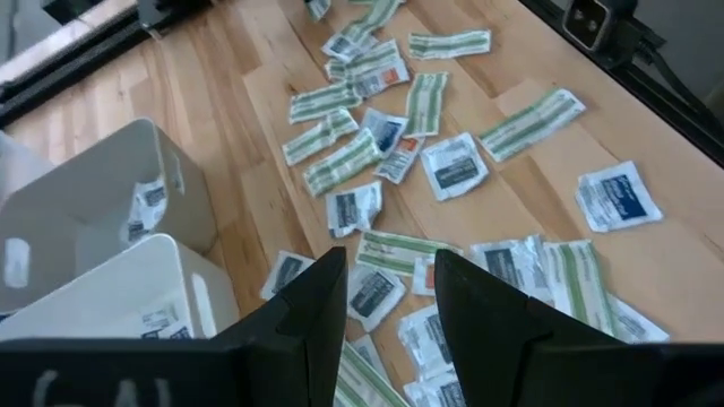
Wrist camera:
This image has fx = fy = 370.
> How far is the spot at pixel [123, 44] from me, looking through this camera?
approx. 57.5 centimeters
> How far is the spot at pixel [106, 132] from where the picture was taken?
approx. 51.1 centimeters
> The spot at pixel [149, 199] vs the spot at pixel [181, 206]: is the first one farther from the camera? Yes or no?
yes
